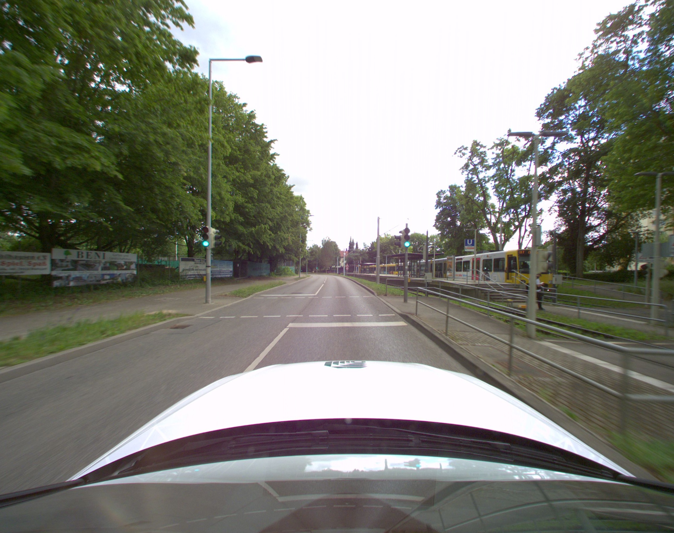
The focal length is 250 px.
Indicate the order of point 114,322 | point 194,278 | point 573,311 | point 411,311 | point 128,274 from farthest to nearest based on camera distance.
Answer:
point 194,278
point 128,274
point 573,311
point 411,311
point 114,322

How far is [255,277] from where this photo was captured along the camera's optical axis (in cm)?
3184

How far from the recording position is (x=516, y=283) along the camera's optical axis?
1825 cm

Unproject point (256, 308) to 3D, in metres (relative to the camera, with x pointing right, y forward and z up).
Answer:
(-3.41, 10.12, -1.72)

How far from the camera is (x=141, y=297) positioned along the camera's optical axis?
11.4 metres

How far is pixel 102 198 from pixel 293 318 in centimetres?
682

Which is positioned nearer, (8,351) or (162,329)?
(8,351)

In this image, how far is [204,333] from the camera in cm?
617

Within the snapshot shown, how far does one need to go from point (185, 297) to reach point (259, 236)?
28.5ft

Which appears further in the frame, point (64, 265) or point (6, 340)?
point (64, 265)

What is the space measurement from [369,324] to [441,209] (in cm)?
4096

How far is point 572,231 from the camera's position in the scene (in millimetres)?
30608

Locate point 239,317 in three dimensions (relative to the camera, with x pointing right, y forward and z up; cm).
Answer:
(-330, 815, -168)

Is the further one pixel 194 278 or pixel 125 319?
pixel 194 278

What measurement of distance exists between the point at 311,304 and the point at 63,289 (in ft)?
32.5

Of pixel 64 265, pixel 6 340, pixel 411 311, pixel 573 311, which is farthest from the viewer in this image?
pixel 573 311

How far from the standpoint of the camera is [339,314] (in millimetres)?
8451

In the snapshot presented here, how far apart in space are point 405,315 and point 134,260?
14.7 meters

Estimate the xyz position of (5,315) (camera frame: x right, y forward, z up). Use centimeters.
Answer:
(-906, 679, -133)

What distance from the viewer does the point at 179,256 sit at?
17.2m

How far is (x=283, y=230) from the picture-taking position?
78.2 ft

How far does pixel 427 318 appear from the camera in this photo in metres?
7.86

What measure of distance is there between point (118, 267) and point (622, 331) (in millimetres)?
20425
